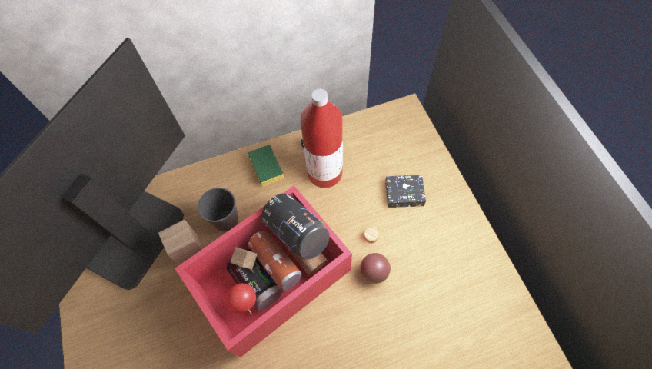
1. Camera distance of the cylinder at (371, 235)?
[a] 78.1 inches
[b] 40.5 inches
[c] 150.6 inches
[d] 290.6 inches
b
2. Camera distance of the cube at (244, 257)?
[a] 109.1 inches
[b] 190.5 inches
[c] 35.8 inches
[d] 62.5 inches
c
3. Camera distance of the ball at (375, 267)?
[a] 21.2 inches
[b] 37.3 inches
b
4. Camera distance of the can at (274, 260)?
[a] 4.8 inches
[b] 9.4 inches
[c] 18.4 inches
[d] 36.1 inches
d
